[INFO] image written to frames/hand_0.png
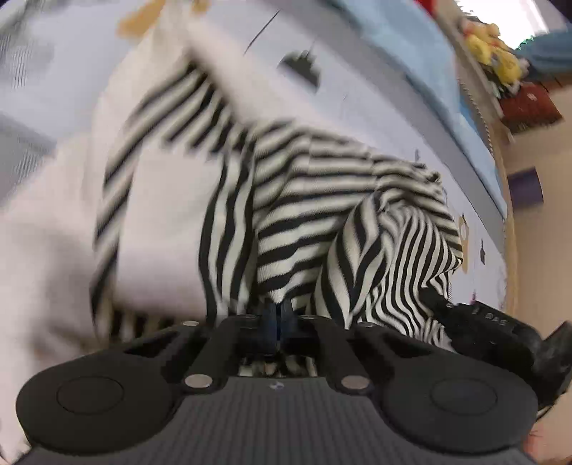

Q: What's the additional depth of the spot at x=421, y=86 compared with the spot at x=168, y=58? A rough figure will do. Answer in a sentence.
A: Relative to the spot at x=168, y=58, the spot at x=421, y=86 is further back by 26 cm.
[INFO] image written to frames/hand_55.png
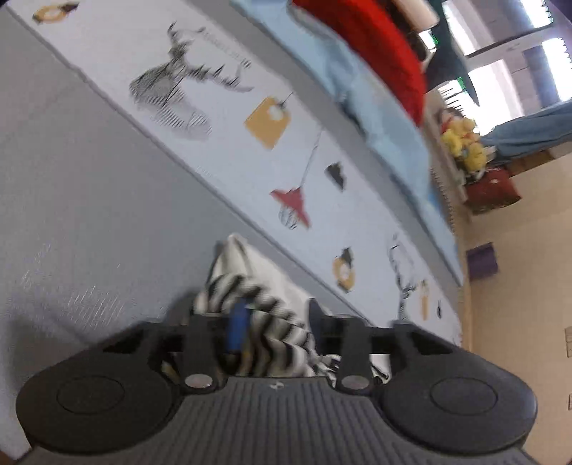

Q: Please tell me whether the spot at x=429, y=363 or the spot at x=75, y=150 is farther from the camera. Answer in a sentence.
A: Of the spot at x=429, y=363 and the spot at x=75, y=150, the one sitting further away is the spot at x=75, y=150.
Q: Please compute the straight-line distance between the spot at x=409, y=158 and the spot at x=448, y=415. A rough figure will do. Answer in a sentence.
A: The straight-line distance between the spot at x=409, y=158 and the spot at x=448, y=415 is 78 cm.
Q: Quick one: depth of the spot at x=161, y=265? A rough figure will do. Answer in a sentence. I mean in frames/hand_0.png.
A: From the look of it, the spot at x=161, y=265 is 15 cm from the camera.
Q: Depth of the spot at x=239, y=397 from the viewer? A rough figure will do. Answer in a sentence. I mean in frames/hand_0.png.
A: The depth at the spot at x=239, y=397 is 5 cm.
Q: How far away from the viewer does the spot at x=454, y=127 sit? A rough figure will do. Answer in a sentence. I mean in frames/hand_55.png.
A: The distance between the lens and the spot at x=454, y=127 is 115 cm.
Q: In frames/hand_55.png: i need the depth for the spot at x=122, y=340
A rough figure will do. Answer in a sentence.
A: The camera is separated from the spot at x=122, y=340 by 7 cm.
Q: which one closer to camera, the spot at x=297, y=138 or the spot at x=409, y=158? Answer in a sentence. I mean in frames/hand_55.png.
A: For the spot at x=297, y=138 versus the spot at x=409, y=158, closer to the camera is the spot at x=297, y=138.
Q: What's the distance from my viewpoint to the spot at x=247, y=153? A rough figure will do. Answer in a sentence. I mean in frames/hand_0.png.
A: In camera coordinates, the spot at x=247, y=153 has a depth of 19 cm.
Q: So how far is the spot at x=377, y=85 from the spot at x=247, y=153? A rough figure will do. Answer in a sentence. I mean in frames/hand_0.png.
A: The distance from the spot at x=377, y=85 to the spot at x=247, y=153 is 30 cm.
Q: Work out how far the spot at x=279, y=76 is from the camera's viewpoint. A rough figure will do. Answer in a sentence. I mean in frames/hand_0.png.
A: The spot at x=279, y=76 lies at roughly 24 cm from the camera.
